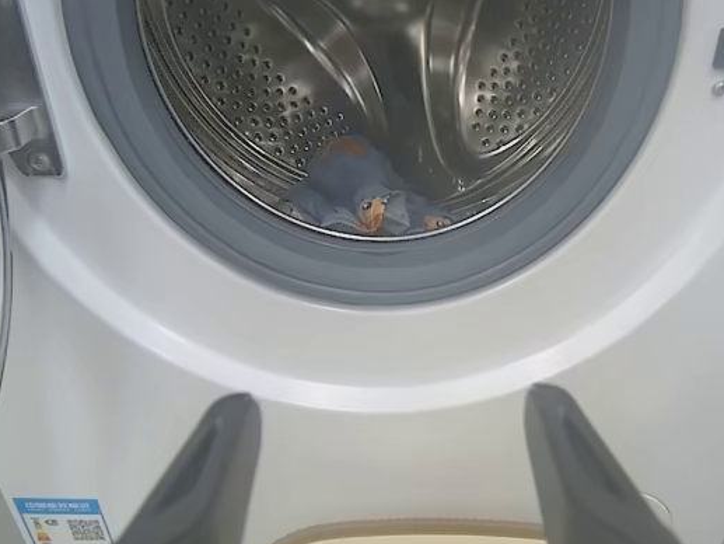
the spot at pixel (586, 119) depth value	385 millimetres
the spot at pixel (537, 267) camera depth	423 millimetres
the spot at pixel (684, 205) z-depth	394 millimetres
